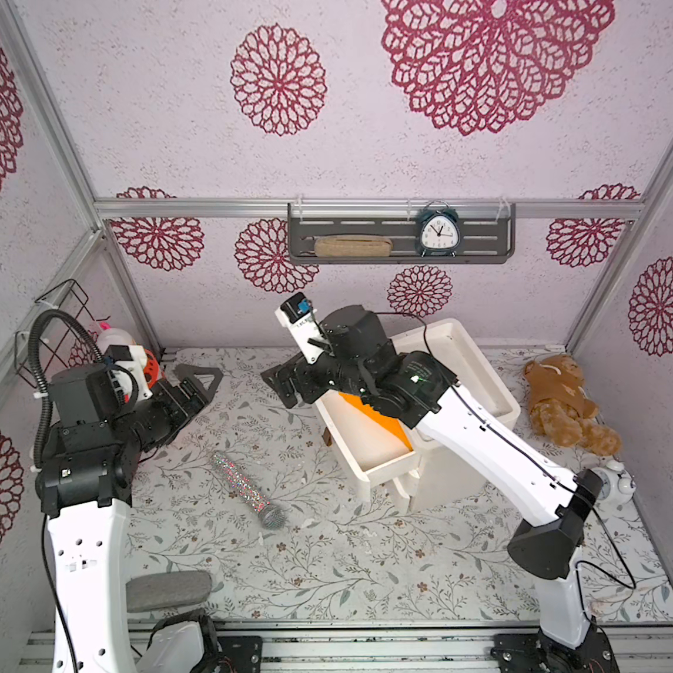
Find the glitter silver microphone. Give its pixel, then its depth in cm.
(273, 518), 87.5 cm
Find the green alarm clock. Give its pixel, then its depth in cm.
(439, 227), 91.6 cm
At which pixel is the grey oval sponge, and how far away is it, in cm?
(166, 589), 79.1 cm
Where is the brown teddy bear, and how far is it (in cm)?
(561, 412), 97.6 cm
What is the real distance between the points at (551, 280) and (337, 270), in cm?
54.9
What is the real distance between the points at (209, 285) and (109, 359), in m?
0.575
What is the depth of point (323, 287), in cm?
113.8
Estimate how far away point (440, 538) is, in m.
0.899
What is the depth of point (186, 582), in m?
0.815
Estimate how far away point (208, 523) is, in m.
0.918
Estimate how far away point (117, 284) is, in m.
1.067
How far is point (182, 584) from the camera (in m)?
0.807
